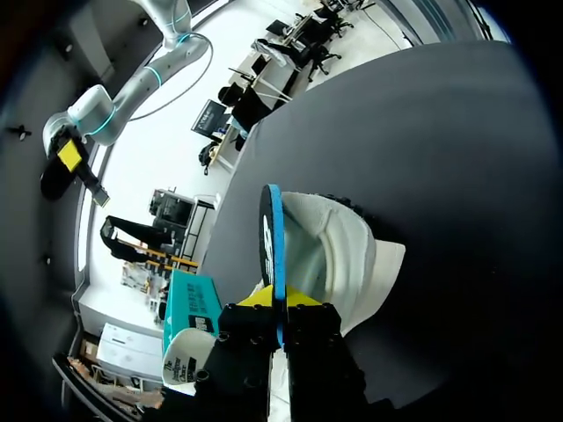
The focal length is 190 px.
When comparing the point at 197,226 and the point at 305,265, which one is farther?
the point at 197,226

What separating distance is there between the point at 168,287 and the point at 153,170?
187.5 cm

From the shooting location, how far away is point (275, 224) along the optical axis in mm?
107

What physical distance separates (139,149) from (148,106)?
0.743m

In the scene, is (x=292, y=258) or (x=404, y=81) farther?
(x=404, y=81)

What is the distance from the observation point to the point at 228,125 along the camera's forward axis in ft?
7.579

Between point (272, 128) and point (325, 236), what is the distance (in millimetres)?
547

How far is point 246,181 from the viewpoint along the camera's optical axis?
59.0 centimetres

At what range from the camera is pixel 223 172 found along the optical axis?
2866 mm

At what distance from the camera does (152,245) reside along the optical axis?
5.987ft

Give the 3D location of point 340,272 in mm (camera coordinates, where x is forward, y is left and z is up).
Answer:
(118, -41, -38)

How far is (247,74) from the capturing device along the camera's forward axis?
2.386 metres

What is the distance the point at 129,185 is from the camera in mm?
2164

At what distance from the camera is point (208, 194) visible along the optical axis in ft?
9.250

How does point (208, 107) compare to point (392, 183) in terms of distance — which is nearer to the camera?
point (392, 183)

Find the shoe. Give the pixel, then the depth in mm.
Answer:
[352, 255], 115 mm

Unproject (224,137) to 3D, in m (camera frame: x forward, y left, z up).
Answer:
(2.188, 0.718, 1.009)

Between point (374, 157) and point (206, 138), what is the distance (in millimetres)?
2980
